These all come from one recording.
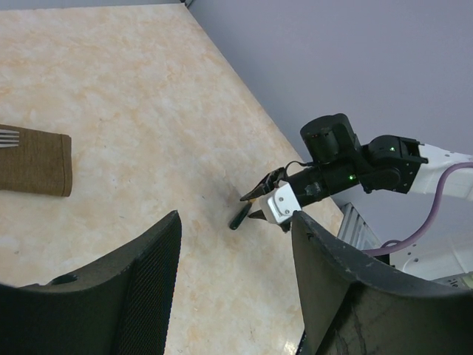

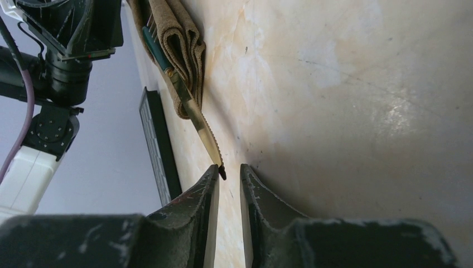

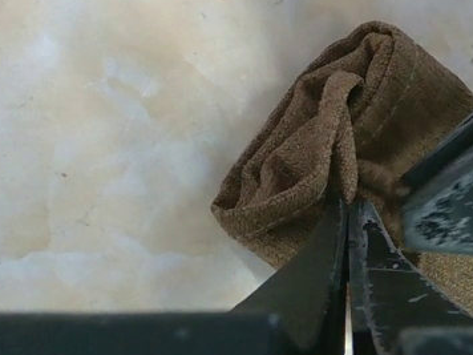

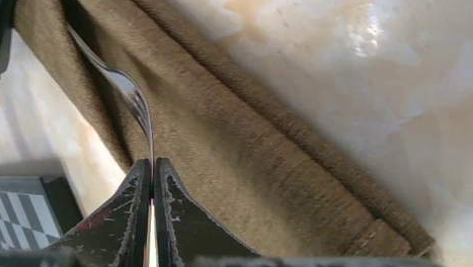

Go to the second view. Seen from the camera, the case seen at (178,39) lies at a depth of 16.6 cm.
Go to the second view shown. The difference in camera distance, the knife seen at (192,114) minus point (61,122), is -19.5 cm.
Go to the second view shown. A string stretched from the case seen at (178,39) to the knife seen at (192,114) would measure 5.3 cm.
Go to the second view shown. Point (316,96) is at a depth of 8.3 cm.
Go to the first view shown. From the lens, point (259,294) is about 54.6 cm away.
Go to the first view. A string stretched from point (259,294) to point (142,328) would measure 48.8 cm.
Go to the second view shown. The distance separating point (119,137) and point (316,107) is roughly 73.6 cm.
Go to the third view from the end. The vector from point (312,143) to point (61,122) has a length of 41.1 cm.
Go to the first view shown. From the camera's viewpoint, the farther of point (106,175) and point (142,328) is point (106,175).
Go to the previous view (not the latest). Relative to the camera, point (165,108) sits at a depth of 16.4 cm.
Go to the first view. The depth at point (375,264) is 8.7 cm.
